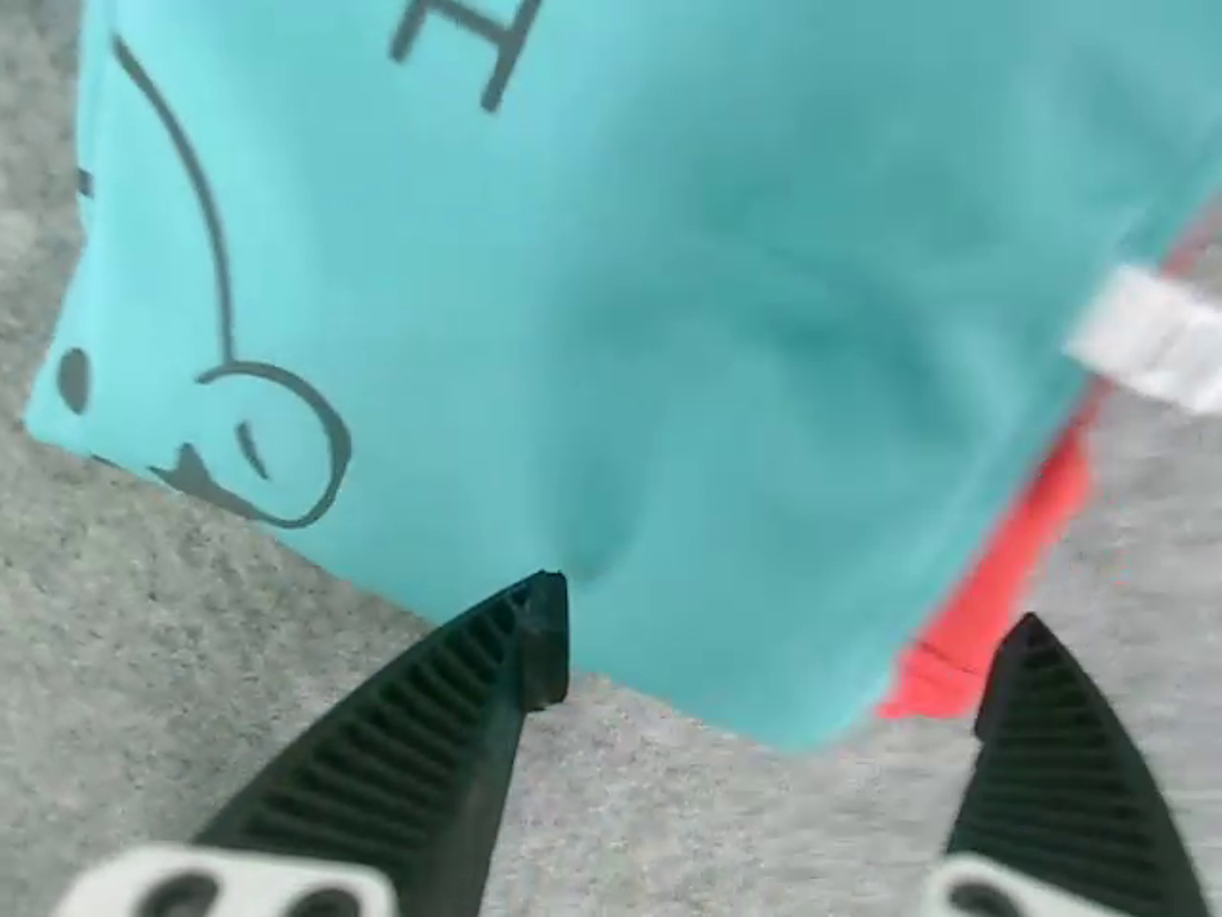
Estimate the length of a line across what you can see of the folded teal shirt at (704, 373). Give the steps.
Physical size ~ 19.3 cm
Endpoints: (37, 373), (1083, 373)
Size in the image = 1083 - 37 = 1046 px
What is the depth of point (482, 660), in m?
0.109
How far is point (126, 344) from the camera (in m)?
0.159
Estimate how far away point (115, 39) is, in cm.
13.8
